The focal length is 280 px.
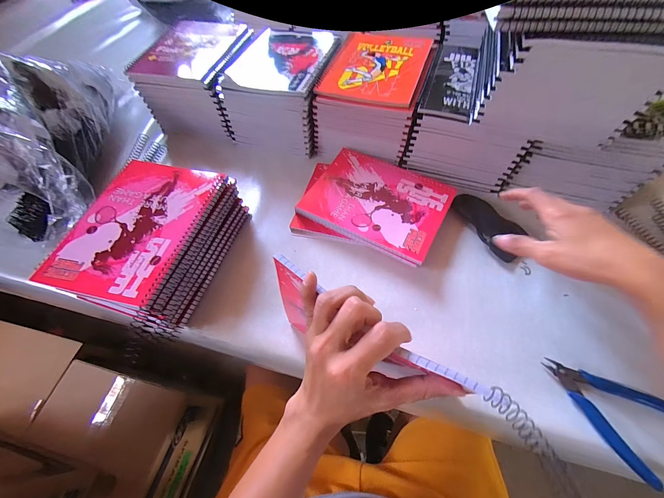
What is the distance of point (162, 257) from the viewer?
323mm

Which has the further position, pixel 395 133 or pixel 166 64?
pixel 166 64

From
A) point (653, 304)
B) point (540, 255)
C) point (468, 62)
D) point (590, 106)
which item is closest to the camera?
point (653, 304)

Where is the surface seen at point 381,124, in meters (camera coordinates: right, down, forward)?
(0.076, -0.191, 0.436)

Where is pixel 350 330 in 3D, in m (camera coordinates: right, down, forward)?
(0.013, 0.057, 0.200)

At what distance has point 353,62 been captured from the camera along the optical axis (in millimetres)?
467

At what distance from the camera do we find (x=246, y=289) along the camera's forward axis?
37.9 centimetres

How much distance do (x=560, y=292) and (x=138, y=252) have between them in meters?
0.522

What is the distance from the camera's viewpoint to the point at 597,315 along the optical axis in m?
0.351

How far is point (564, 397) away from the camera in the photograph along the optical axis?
0.302 meters

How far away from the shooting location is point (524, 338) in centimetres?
33.9

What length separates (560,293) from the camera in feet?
1.205

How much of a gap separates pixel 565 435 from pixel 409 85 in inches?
18.53

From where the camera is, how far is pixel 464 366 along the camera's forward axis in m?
0.327

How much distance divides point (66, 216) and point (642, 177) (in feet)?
2.532

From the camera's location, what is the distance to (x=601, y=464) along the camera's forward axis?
27.4 cm

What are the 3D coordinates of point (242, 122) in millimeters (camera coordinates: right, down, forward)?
(-157, -222, 498)

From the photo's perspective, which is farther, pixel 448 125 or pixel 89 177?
pixel 89 177

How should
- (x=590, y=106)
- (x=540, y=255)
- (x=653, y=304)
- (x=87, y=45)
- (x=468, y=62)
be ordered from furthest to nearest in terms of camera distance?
(x=87, y=45)
(x=468, y=62)
(x=590, y=106)
(x=540, y=255)
(x=653, y=304)

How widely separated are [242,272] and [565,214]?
0.373 m

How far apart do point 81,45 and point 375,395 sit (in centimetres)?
105.0

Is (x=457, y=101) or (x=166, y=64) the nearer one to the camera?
(x=457, y=101)

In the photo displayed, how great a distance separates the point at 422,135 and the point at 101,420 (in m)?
0.952
